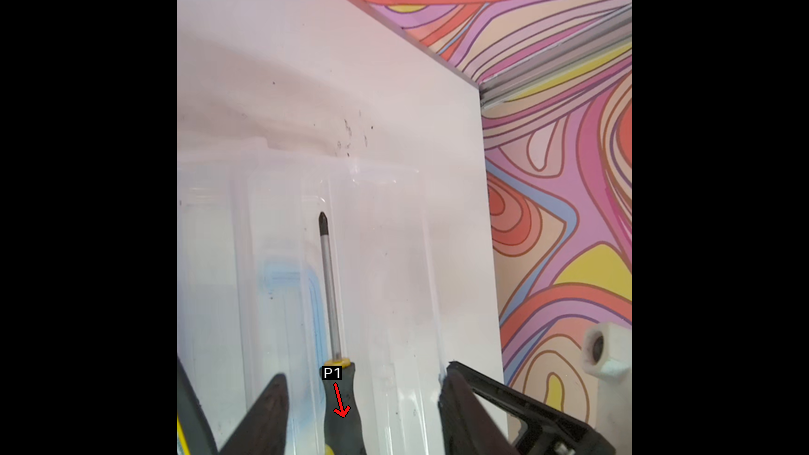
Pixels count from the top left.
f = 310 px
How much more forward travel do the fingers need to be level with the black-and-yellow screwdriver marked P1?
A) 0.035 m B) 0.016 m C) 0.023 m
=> A
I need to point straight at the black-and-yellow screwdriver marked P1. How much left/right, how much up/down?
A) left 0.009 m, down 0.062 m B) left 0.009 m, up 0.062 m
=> A
